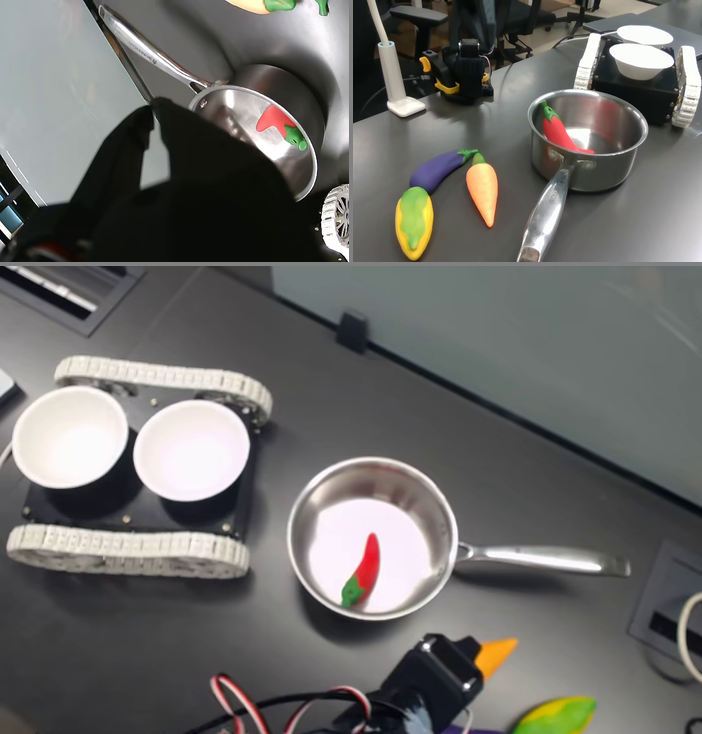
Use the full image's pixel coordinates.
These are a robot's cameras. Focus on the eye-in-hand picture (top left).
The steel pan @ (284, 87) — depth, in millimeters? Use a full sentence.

The distance between the lens and the steel pan @ (284, 87) is 251 mm.

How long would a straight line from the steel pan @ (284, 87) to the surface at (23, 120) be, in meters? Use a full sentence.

The real-world distance between the steel pan @ (284, 87) and the surface at (23, 120) is approximately 0.503 m.

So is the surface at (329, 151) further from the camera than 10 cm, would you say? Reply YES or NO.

YES

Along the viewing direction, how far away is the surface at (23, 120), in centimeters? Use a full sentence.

In this image, the depth of the surface at (23, 120) is roughly 44.1 cm.

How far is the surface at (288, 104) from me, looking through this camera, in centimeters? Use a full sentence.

From the viewpoint of this photo, the surface at (288, 104) is 23.1 cm away.

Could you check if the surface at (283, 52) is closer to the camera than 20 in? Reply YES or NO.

YES

